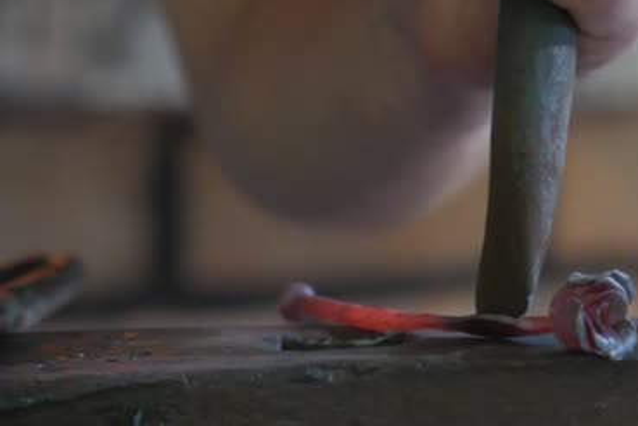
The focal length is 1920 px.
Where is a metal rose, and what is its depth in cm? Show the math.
Location: (595, 314)
Opposite edges: (573, 274), (621, 359)
Span in pixels = √((621 − 573)² + (359 − 274)²) = 98 px
Real span ≈ 2.4 cm
Depth = focal length × real span / span in pixels = 1920 × 2.4 / 98 = 47.0 cm
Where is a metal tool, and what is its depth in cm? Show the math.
Location: (524, 149)
Opposite edges: (507, 316), (542, 0)
Span in pixels = √((542 − 507)² + (316 − 0)²) = 318 px
Real span ≈ 8.0 cm
Depth = focal length × real span / span in pixels = 1920 × 8.0 / 318 = 48.3 cm
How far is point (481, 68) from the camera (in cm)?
57.8
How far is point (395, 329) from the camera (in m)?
0.503
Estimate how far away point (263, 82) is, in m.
0.722
